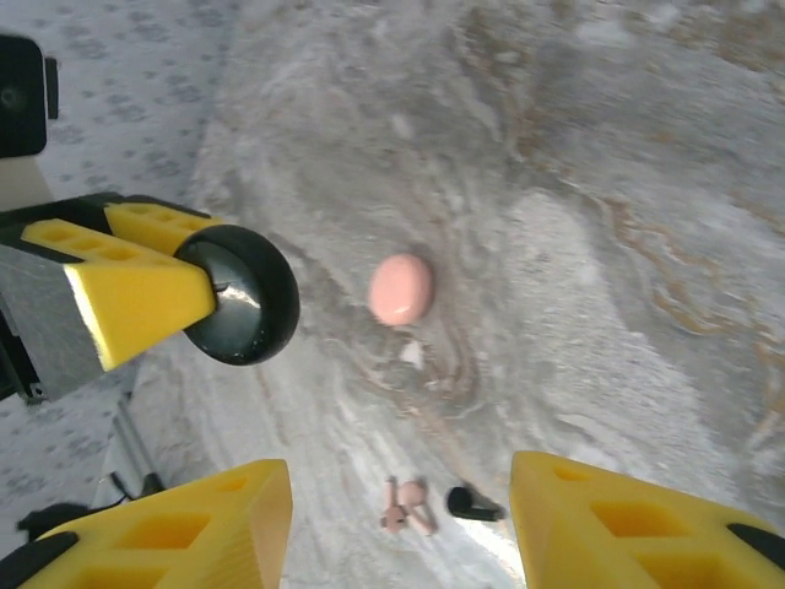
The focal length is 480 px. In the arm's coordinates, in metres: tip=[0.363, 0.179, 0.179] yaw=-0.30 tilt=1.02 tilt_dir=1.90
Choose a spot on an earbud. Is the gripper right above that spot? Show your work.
Earbud: pixel (461, 508)
Where the gripper would land: (664, 456)
Offset right in the image ≈ -0.107 m
Offset up in the image ≈ -0.029 m
Image right, in the arm's axes = (cos(yaw), sin(yaw)) = (cos(-0.30), sin(-0.30)) = (0.955, -0.296)
Image up, in the arm's axes = (-sin(yaw), cos(yaw)) = (0.296, 0.955)
Move = offset right × image right + offset up × image up = -0.107 × (0.955, -0.296) + (-0.029) × (0.296, 0.955) = (-0.111, 0.004) m
Target = tip + move = (0.363, 0.179) + (-0.111, 0.004) = (0.252, 0.183) m
Distance to move = √((-0.111)² + 0.004²) = 0.111 m
Lined up (within 0.02 m)? 0.111 ≥ 0.02, so no
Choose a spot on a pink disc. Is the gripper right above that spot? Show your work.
Pink disc: pixel (399, 297)
Where the gripper would land: (664, 456)
Offset right in the image ≈ -0.139 m
Offset up in the image ≈ 0.097 m
Image right, in the arm's axes = (cos(yaw), sin(yaw)) = (cos(-0.30), sin(-0.30)) = (0.955, -0.296)
Image up, in the arm's axes = (-sin(yaw), cos(yaw)) = (0.296, 0.955)
Move = offset right × image right + offset up × image up = -0.139 × (0.955, -0.296) + 0.097 × (0.296, 0.955) = (-0.104, 0.134) m
Target = tip + move = (0.363, 0.179) + (-0.104, 0.134) = (0.259, 0.313) m
Distance to move = √((-0.104)² + 0.134²) = 0.170 m
Lined up (within 0.02 m)? 0.170 ≥ 0.02, so no
